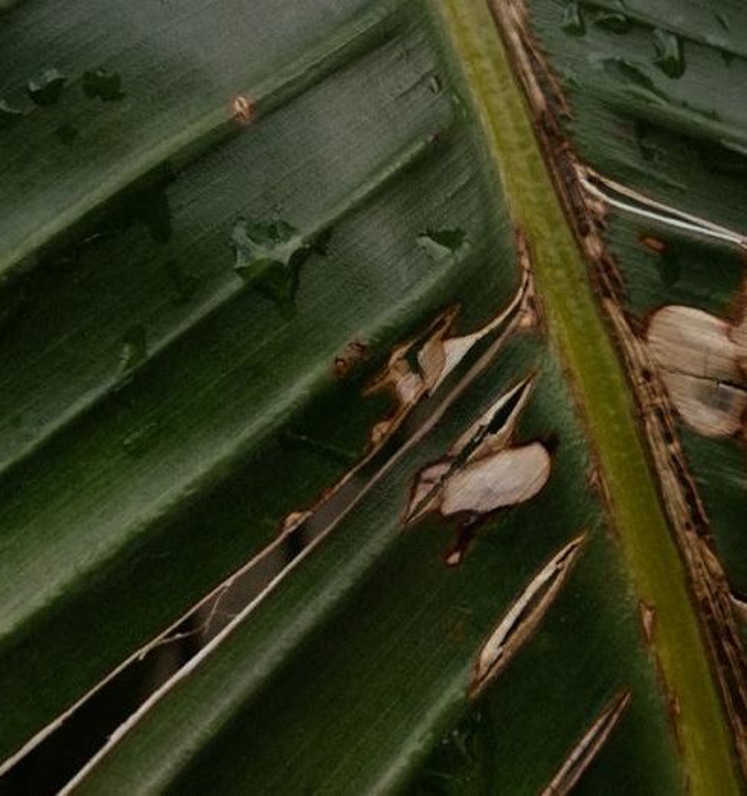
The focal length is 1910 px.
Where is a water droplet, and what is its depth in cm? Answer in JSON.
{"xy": [273, 258], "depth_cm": 50.4}
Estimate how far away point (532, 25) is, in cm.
53.2
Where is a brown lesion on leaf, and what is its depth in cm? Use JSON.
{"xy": [523, 618], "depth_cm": 52.1}
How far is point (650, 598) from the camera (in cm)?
53.0
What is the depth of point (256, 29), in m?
0.51
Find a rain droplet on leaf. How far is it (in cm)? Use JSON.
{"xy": [668, 54], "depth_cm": 54.0}
